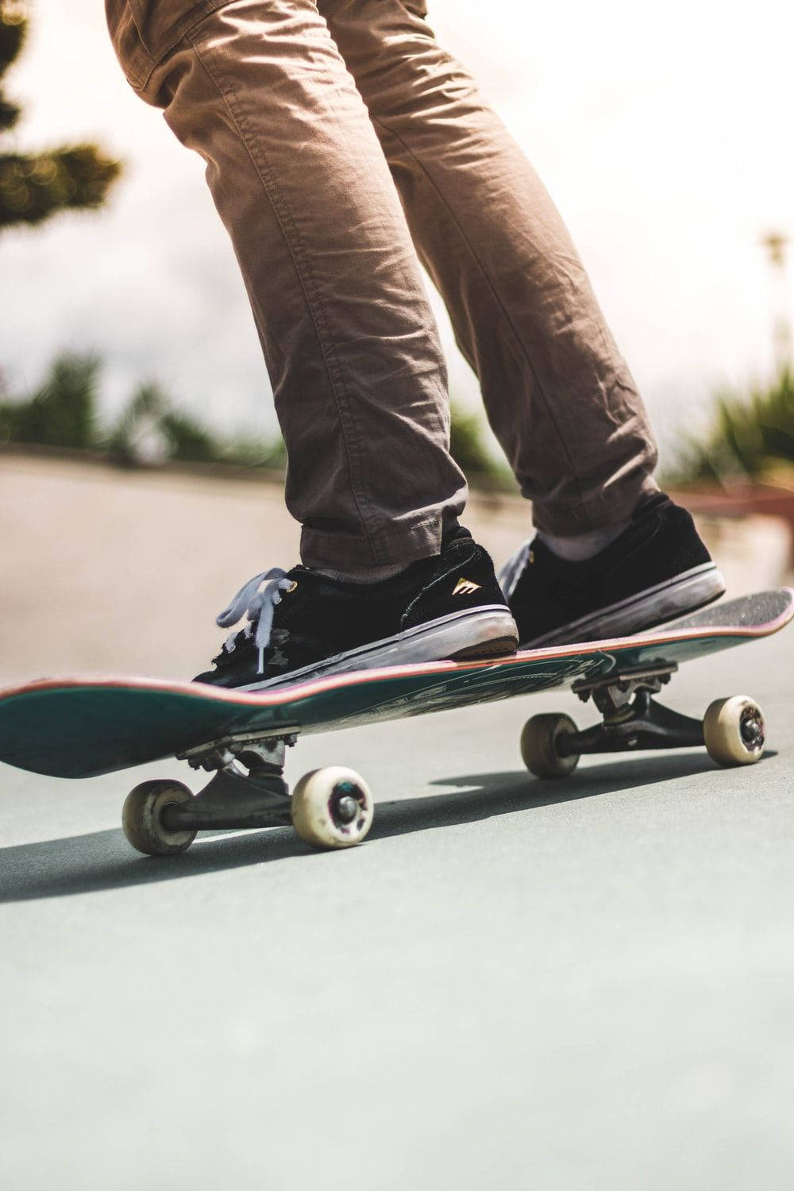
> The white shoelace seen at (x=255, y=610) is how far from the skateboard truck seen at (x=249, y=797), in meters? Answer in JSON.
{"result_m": 0.15}
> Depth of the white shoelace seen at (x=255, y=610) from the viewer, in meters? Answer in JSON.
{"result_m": 1.38}
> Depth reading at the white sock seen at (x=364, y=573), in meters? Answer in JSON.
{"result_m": 1.38}
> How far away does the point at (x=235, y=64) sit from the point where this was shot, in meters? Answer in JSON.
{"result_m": 1.34}
